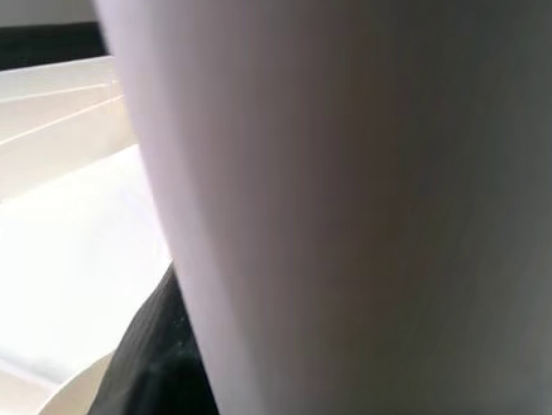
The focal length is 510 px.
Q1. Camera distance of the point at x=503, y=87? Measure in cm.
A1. 4.1

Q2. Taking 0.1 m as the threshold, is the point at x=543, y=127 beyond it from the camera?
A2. No

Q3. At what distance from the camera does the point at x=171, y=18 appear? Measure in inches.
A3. 1.7

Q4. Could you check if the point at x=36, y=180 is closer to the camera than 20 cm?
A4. No

